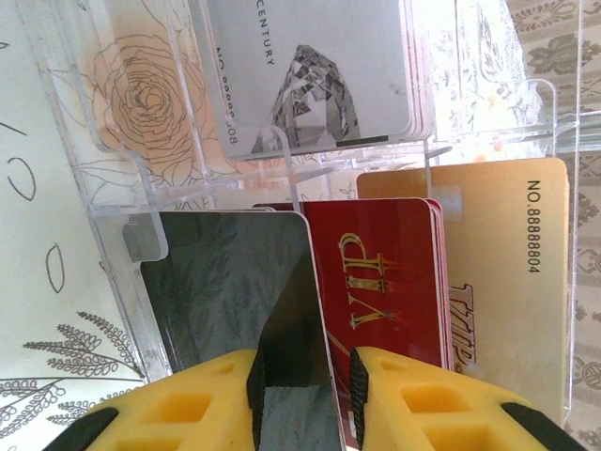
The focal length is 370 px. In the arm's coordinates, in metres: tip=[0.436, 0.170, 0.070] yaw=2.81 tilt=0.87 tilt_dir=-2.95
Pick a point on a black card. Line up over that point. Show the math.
Black card: at (225, 282)
Where the gripper would land: (307, 365)
Error right in the image ≈ -0.013 m
Error up in the image ≈ 0.021 m
Image right, in the arm's axes = (cos(yaw), sin(yaw)) = (cos(2.81), sin(2.81)) = (-0.946, 0.326)
Image up, in the arm's axes = (-sin(yaw), cos(yaw)) = (-0.326, -0.946)
Move = error right × image right + error up × image up = -0.013 × (-0.946, 0.326) + 0.021 × (-0.326, -0.946) = (0.005, -0.024) m
Goal = tip + move = (0.436, 0.170) + (0.005, -0.024) = (0.441, 0.146) m
Length of the move = √(0.005² + (-0.024)²) = 0.025 m
Already lined up (within 0.02 m)? 0.025 ≥ 0.02, so no
